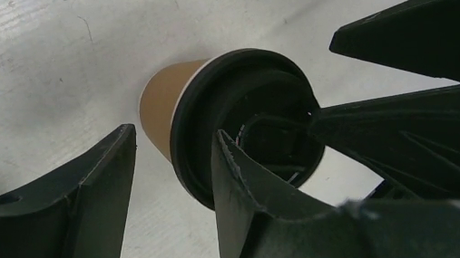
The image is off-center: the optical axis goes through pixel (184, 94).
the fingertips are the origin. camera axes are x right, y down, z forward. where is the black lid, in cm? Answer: (3.7, -1.7, 2.0)
